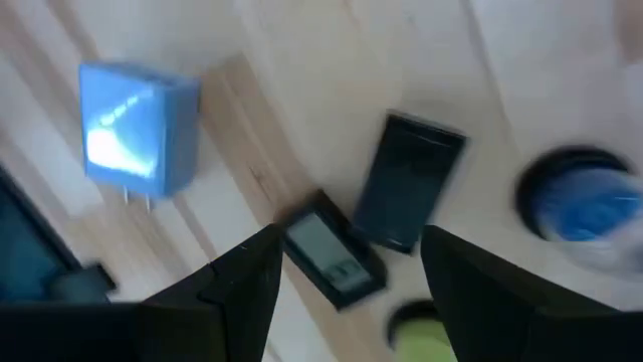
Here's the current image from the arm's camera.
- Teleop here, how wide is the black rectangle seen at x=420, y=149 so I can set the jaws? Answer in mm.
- 31 mm.
